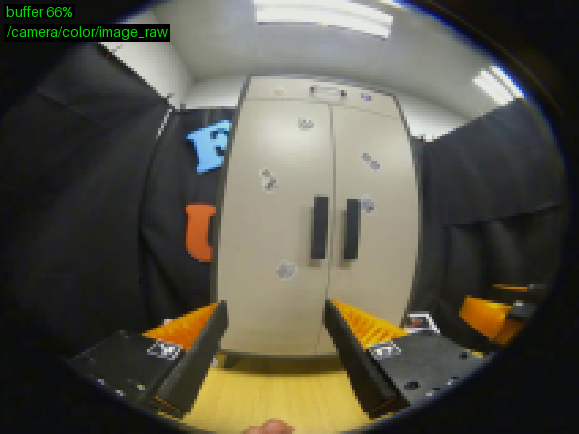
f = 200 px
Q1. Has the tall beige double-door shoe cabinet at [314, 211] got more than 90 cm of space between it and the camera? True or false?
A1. false

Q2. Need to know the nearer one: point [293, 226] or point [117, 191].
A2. point [293, 226]

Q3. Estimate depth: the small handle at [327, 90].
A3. 43.4 cm

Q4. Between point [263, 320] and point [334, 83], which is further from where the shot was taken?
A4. point [334, 83]

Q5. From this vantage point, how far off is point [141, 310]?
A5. 57.3 cm

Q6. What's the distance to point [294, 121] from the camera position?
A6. 41.1 cm

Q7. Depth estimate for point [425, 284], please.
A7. 89.3 cm

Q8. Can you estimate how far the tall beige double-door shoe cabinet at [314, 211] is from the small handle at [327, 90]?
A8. 41.5 cm

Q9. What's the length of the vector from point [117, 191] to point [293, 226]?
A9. 67.8 cm

